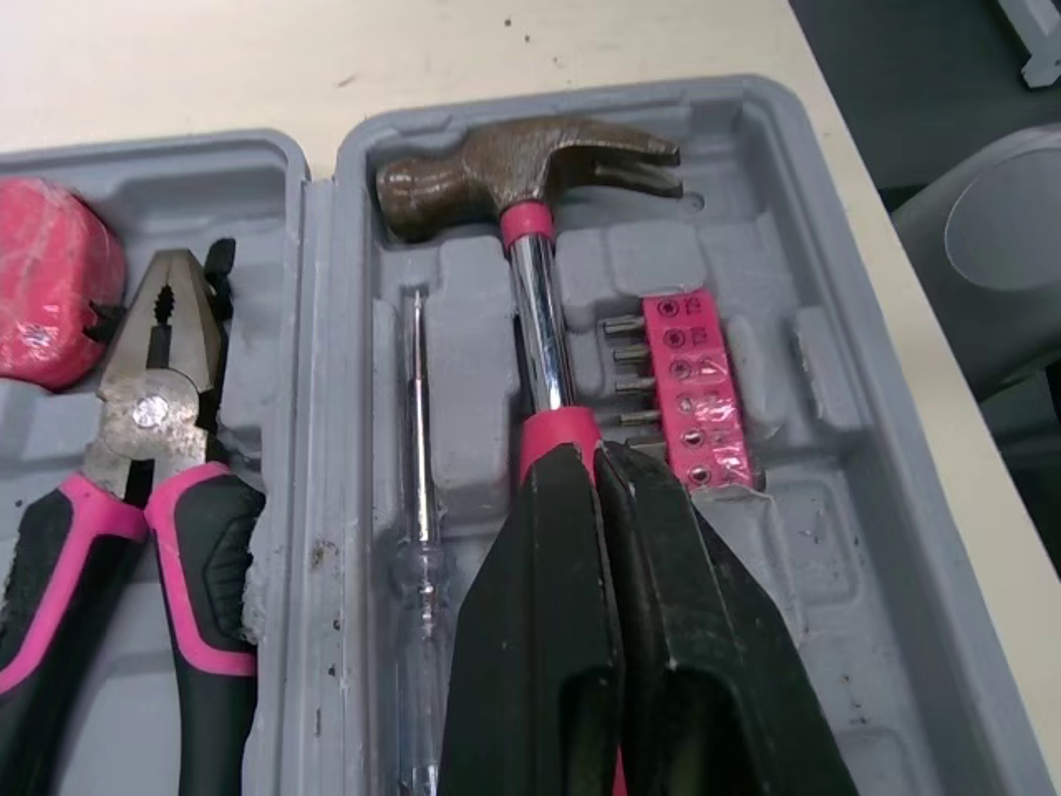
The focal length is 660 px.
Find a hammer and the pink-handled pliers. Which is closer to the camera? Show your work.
Hammer: at (509, 169), depth ≈ 16.1 cm
Pink-handled pliers: at (150, 476), depth ≈ 14.0 cm
Depths: 14.0 < 16.1
Answer: pink-handled pliers
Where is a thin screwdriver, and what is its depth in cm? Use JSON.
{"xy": [421, 567], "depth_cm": 13.0}
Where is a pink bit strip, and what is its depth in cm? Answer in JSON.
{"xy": [216, 662], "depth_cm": 12.0}
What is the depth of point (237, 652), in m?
0.122
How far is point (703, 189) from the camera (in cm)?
17.5
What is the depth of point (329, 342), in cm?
14.2
